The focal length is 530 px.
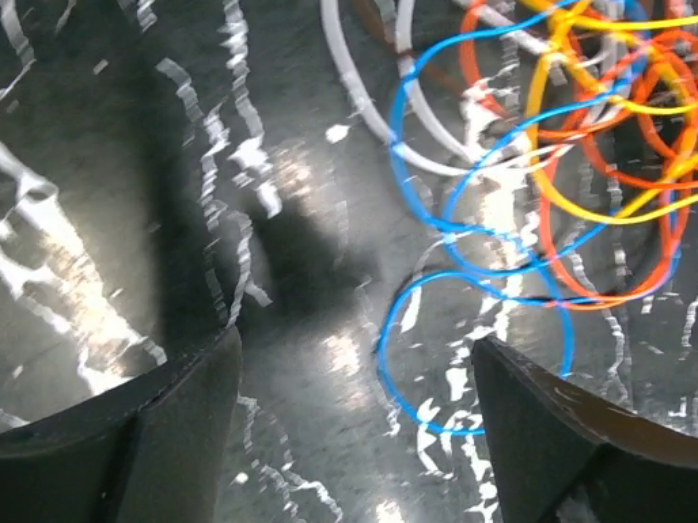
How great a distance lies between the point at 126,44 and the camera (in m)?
0.17

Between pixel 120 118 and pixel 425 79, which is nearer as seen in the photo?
pixel 120 118

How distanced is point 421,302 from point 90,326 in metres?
0.12

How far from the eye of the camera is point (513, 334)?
221 millimetres

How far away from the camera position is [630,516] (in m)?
0.06

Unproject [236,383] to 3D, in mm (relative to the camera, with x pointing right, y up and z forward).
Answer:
(-30, -33, 144)

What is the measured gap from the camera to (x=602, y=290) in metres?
0.23

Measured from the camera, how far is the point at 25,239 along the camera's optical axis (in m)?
0.17

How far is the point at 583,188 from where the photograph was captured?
0.712 feet

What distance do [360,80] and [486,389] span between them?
113 millimetres

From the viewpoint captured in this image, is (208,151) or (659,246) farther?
(659,246)

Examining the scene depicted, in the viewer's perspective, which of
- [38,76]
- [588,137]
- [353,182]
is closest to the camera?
[38,76]

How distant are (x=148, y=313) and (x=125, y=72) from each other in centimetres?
7.7

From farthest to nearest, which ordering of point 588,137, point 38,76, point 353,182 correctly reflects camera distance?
point 588,137, point 353,182, point 38,76

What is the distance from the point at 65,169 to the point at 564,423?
15.8 centimetres

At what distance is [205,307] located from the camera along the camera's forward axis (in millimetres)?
185

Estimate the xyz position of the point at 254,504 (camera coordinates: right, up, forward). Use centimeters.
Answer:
(-3.7, -9.4, 20.3)

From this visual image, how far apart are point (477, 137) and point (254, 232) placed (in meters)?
0.09

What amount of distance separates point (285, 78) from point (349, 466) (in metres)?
0.15

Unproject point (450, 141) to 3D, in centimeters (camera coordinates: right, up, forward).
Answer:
(3.8, 4.5, 19.8)

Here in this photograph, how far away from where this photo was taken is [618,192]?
8.75 inches

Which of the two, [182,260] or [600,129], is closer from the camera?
[182,260]

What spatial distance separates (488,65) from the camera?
19.7 centimetres
